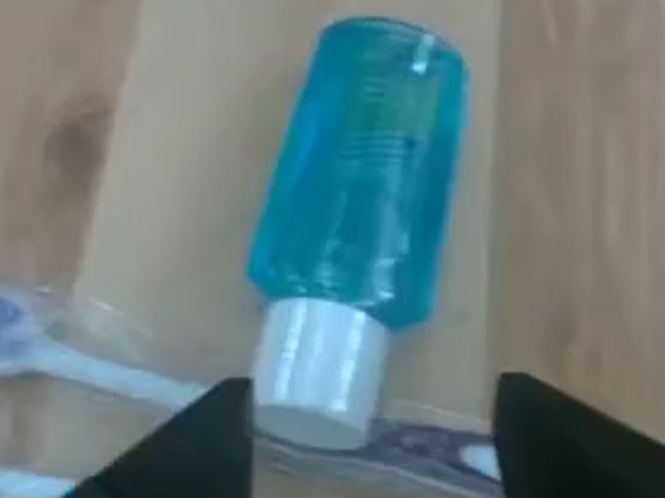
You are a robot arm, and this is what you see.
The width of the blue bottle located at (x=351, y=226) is 4 centimetres.
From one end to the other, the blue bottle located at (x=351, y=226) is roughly 9 centimetres.
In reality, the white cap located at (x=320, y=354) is 2 centimetres wide.
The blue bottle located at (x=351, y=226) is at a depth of 15 centimetres.
